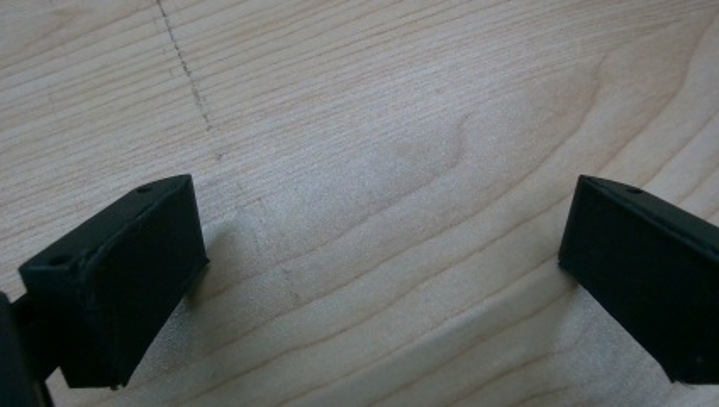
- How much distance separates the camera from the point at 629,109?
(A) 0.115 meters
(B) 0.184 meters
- A
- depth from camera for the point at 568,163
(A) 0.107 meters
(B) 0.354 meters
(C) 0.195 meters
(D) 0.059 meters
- A
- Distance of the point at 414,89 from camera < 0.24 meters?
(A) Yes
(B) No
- A
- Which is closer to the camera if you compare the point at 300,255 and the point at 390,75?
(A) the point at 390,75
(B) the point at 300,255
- B
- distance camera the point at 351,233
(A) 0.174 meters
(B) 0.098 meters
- B
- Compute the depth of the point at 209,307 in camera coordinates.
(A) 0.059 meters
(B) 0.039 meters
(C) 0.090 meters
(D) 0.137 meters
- C
